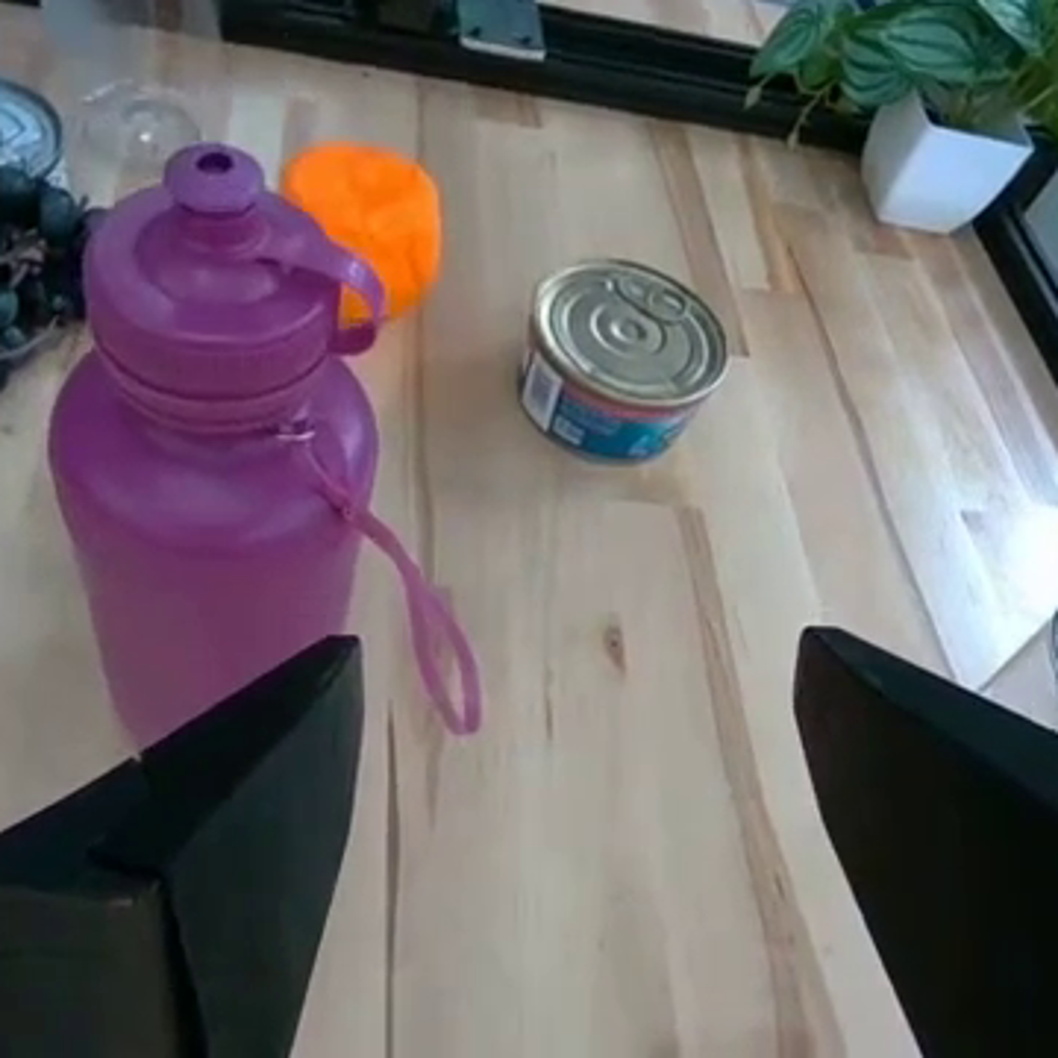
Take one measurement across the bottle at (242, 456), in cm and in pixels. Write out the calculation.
Real span ~ 6.8 cm
Opposite edges: (61, 500), (375, 425)
Span in pixels = sqrt((375 - 61)**2 + (500 - 425)**2) = 323 px
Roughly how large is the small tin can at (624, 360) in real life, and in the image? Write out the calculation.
Real span ~ 8.2 cm
Opposite edges: (528, 346), (723, 376)
Span in pixels = sqrt((723 - 528)**2 + (376 - 346)**2) = 197 px
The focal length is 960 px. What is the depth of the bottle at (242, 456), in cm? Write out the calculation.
Distance = focal length * real span / span in pixels = 960 * 6.8 / 323 = 20.2 cm
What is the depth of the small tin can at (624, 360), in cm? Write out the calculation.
Distance = focal length * real span / span in pixels = 960 * 8.2 / 197 = 40.0 cm
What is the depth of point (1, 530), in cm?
32.9
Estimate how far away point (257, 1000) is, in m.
0.07
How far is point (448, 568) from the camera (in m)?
0.36
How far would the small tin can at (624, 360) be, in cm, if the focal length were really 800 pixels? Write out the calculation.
Distance = focal length * real span / span in pixels = 800 * 8.2 / 197 = 33.3 cm
